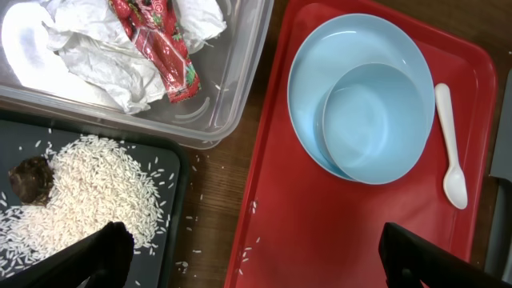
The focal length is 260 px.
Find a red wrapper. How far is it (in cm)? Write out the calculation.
Position in the image: (150, 24)
Endpoints: (142, 53), (179, 32)
Size in pixels = √((179 - 142)² + (53 - 32)²) = 43 px
True size ≈ 3.7 cm
Distance = focal length · true size / size in pixels = 260 · 3.7 / 43 = 22.4 cm
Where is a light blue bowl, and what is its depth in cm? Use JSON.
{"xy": [372, 128], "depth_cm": 30.5}
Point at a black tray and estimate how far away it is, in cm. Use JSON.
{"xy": [24, 127], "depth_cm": 22.9}
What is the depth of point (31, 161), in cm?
22.4
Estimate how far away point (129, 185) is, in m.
0.247
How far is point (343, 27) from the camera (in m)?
0.290
